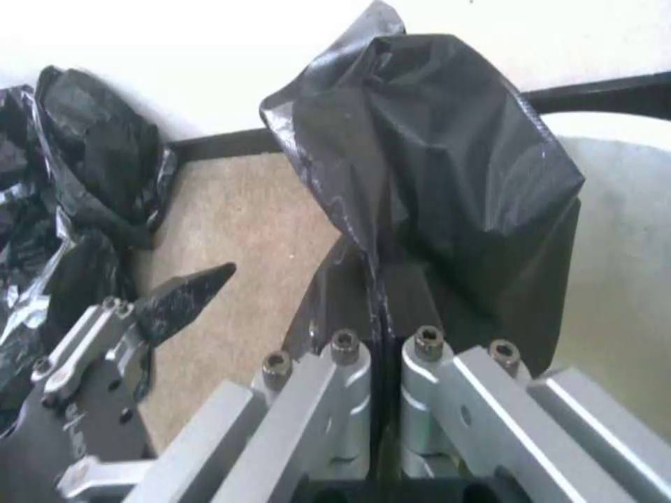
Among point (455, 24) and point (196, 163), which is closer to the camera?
point (455, 24)

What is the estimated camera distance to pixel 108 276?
0.64 meters

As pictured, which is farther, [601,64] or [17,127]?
[17,127]

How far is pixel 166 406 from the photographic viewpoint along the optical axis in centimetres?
61.0

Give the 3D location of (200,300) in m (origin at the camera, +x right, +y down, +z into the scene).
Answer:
(-0.086, 0.023, 0.216)

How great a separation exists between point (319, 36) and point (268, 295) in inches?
13.07

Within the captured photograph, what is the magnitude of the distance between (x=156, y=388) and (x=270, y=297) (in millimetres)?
254

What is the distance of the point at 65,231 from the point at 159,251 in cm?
17.7

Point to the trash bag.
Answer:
(433,174)

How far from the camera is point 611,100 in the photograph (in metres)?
0.40

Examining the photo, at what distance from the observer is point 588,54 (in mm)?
381

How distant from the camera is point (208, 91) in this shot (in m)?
0.63

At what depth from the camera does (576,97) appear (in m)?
0.41

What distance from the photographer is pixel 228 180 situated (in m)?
0.75

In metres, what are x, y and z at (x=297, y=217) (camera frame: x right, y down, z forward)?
(-0.073, -0.048, 0.643)

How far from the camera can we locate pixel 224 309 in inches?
25.21

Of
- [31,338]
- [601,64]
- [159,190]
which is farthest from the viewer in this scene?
[159,190]

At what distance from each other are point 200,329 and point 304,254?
0.23 meters
